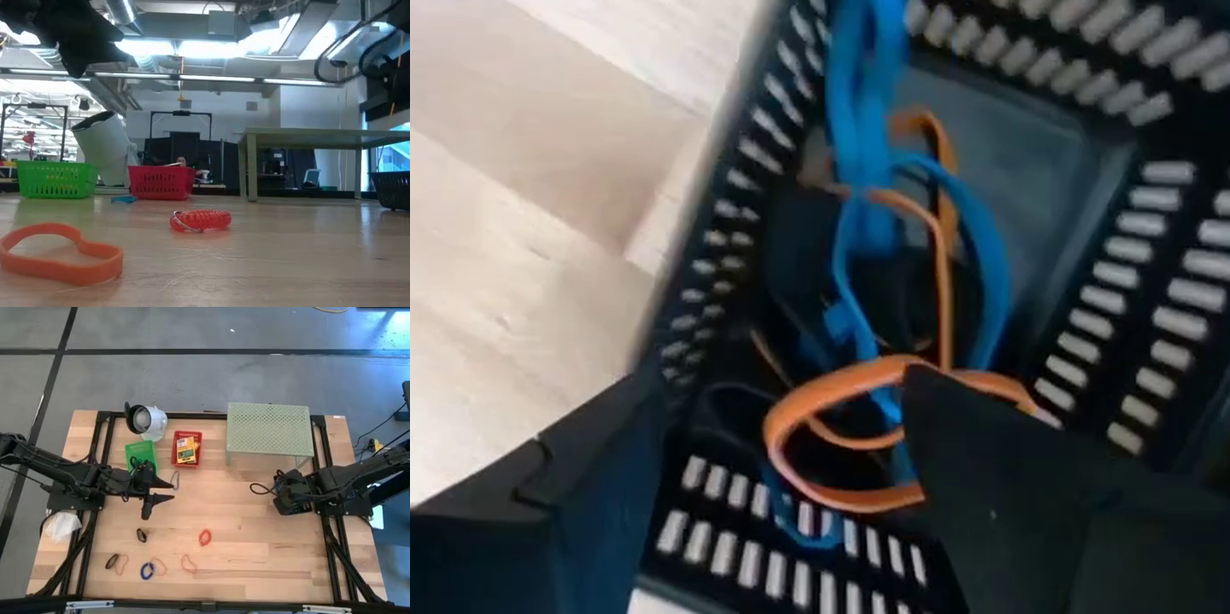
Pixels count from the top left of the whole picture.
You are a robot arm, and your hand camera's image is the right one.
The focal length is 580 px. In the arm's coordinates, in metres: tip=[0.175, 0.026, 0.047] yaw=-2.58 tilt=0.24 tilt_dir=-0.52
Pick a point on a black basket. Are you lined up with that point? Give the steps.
Black basket: pixel (1165, 137)
Spot straight below the gripper: (795, 345)
Offset right in the picture ~ 0.090 m
Offset up in the picture ~ 0.052 m
Picture right, in the arm's axes = (cos(yaw), sin(yaw)) = (cos(-2.58), sin(-2.58)) = (-0.846, -0.533)
Picture up, in the arm's axes = (-sin(yaw), cos(yaw)) = (0.533, -0.846)
Move = offset right * picture right + offset up * picture up = 0.090 * (-0.846, -0.533) + 0.052 * (0.533, -0.846) = (-0.048, -0.092) m
Target = tip + move = (0.175, 0.026) + (-0.048, -0.092) = (0.127, -0.066) m
Distance to move = sqrt((-0.048)**2 + (-0.092)**2) = 0.104 m
Lined up (within 0.02 m)? 0.104 >= 0.02, so no
